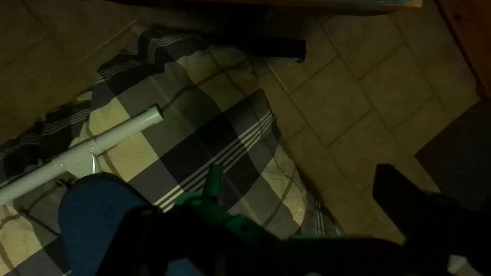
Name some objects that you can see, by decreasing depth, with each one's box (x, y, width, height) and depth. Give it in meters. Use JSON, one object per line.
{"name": "dark gray mat", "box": [416, 100, 75, 110], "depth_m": 1.462}
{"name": "white metal pipe", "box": [0, 105, 163, 101], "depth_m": 0.516}

